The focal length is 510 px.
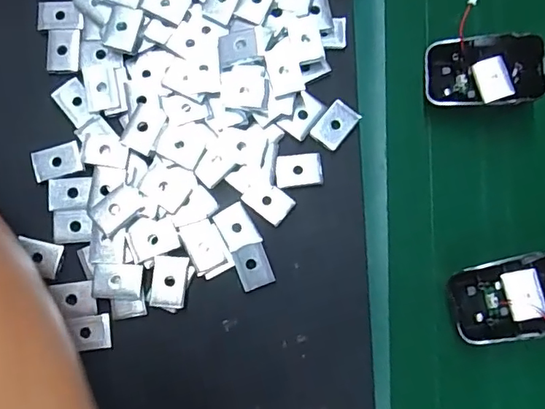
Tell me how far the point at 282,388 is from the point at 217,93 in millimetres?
177

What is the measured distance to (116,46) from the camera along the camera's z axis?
0.312m

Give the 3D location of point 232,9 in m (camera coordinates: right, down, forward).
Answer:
(-0.025, -0.121, 0.317)

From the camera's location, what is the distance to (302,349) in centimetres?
29.7

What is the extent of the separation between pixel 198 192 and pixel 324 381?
0.431 ft

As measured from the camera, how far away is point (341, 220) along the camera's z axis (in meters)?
0.309

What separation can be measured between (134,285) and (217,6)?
17.7 cm

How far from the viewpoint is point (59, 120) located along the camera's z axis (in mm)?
315

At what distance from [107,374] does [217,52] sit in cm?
20.0

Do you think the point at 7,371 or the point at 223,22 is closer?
the point at 7,371

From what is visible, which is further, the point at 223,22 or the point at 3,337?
the point at 223,22

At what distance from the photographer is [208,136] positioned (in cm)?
31.0

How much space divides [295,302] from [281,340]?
0.078 ft

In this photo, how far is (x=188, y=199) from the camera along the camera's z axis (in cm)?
30.1

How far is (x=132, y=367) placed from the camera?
0.294 metres

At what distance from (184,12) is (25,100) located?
0.367 feet

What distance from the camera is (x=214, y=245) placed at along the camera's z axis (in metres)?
0.302

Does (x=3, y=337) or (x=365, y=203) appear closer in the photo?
(x=3, y=337)

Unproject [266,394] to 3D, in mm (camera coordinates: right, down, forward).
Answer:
(-3, 108, 292)

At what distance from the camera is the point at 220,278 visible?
0.981 ft

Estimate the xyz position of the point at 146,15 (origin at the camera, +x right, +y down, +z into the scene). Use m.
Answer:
(-0.079, -0.118, 0.319)
